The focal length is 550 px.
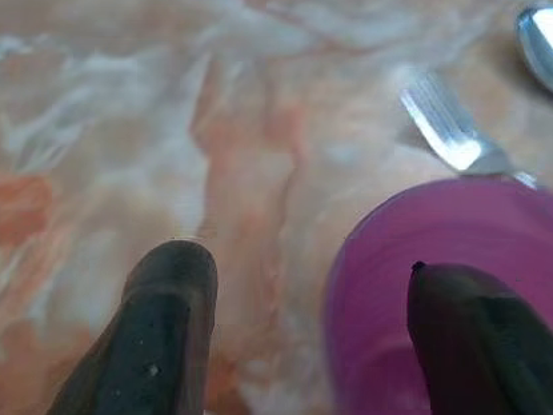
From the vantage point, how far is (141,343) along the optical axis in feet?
0.215

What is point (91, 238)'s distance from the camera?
0.218m

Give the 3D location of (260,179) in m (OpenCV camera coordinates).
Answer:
(-0.007, -0.012, 0.231)

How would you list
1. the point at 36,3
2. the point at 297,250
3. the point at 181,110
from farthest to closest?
1. the point at 36,3
2. the point at 181,110
3. the point at 297,250

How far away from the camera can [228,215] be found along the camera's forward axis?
22.1 cm

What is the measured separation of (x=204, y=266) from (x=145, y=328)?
28mm

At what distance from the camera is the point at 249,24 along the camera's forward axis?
0.944 ft

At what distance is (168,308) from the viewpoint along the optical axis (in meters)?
0.073

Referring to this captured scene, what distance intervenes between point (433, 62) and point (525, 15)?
46 mm

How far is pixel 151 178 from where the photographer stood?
23.3 centimetres

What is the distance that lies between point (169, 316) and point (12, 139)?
0.698 feet

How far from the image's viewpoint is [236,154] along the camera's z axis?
0.783 ft

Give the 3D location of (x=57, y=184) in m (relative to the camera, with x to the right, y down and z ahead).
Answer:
(-0.096, -0.010, 0.232)

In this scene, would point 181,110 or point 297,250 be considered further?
point 181,110

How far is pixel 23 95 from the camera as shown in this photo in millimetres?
263

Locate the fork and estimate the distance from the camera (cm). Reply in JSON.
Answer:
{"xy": [452, 130], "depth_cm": 24.0}

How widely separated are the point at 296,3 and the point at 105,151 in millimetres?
136

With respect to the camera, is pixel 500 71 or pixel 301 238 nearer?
pixel 301 238
